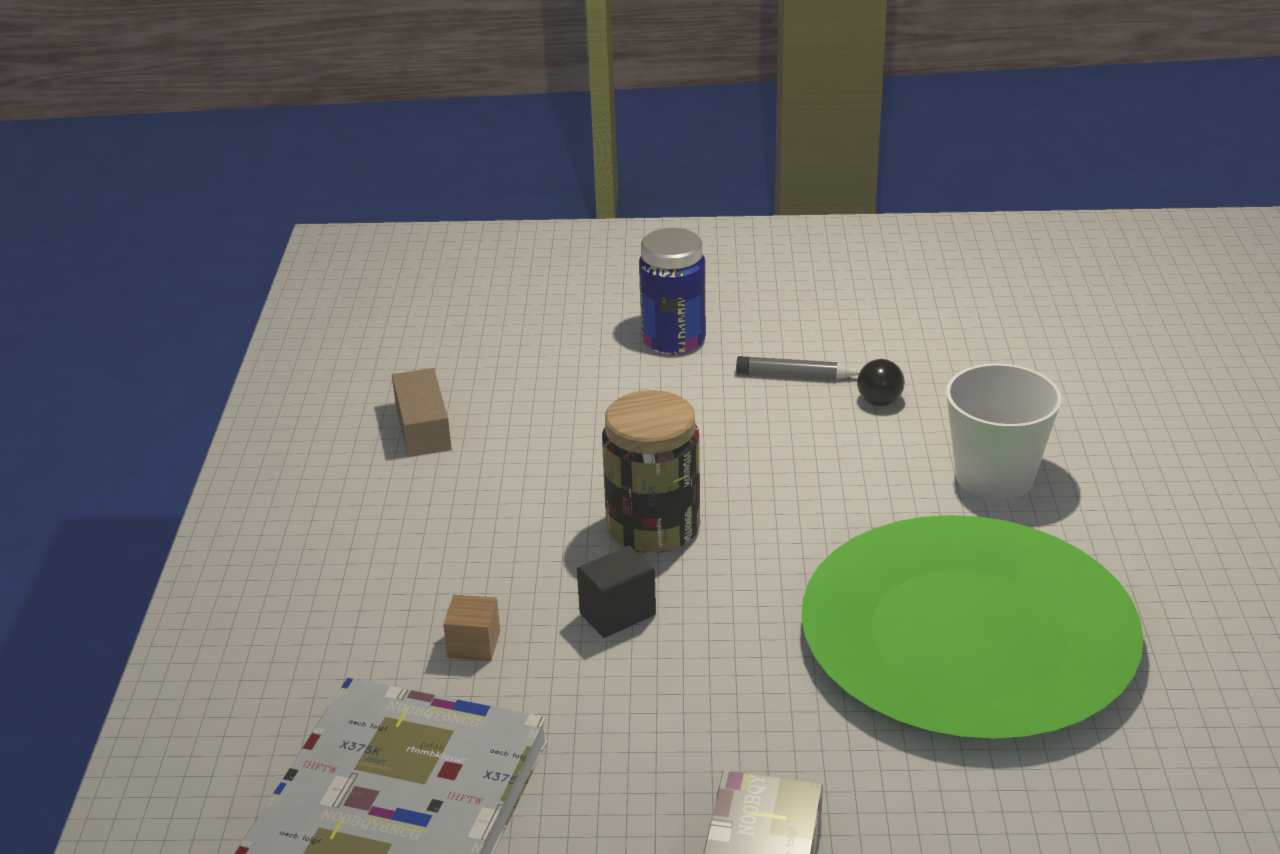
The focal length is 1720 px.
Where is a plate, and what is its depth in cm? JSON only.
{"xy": [972, 626], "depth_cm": 127.8}
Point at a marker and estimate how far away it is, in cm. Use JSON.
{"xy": [793, 368], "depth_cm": 155.8}
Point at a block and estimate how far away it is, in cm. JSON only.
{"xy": [616, 591], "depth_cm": 126.6}
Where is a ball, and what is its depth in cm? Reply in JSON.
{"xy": [880, 382], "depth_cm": 150.0}
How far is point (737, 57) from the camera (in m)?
3.606
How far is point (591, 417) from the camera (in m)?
1.526
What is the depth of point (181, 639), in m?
1.297
